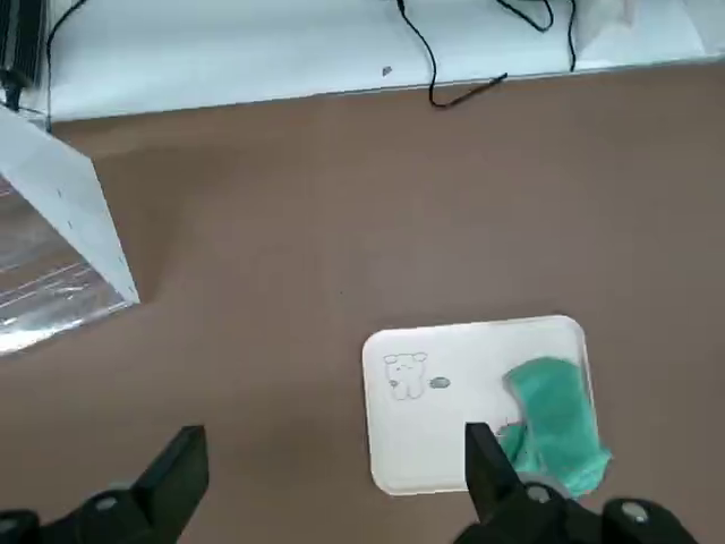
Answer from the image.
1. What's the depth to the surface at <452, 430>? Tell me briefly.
Maybe 0.600 metres.
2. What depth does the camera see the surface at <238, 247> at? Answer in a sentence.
It's roughly 0.640 metres from the lens.
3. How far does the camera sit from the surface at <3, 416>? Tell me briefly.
0.620 metres or so.
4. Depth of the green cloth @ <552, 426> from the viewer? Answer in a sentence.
The depth is 0.570 metres.
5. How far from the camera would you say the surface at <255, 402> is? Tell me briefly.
About 0.612 metres.
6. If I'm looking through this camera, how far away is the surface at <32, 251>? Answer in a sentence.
Its depth is about 0.645 metres.
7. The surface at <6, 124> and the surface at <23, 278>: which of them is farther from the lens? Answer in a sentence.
I'd go with the surface at <23, 278>.
